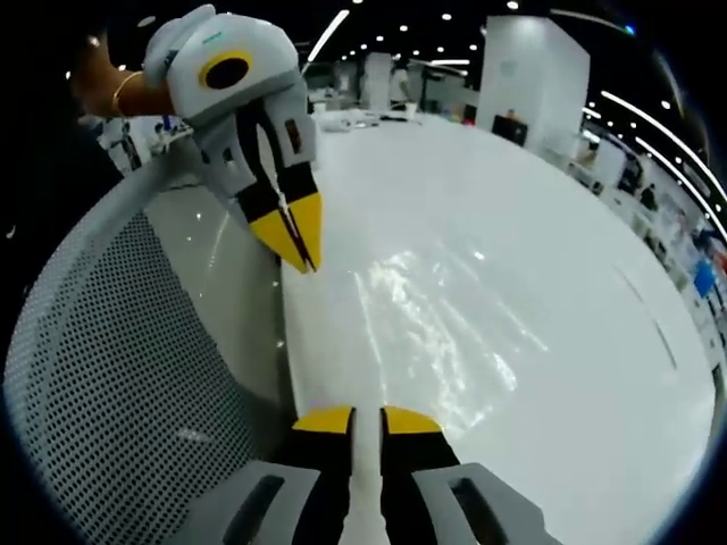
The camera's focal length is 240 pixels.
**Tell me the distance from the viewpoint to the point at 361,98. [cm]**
377.9

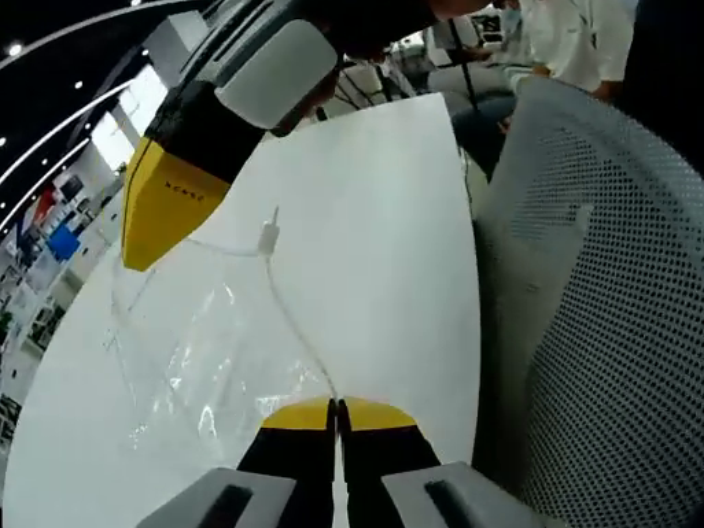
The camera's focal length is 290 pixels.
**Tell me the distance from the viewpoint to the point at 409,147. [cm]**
46.3

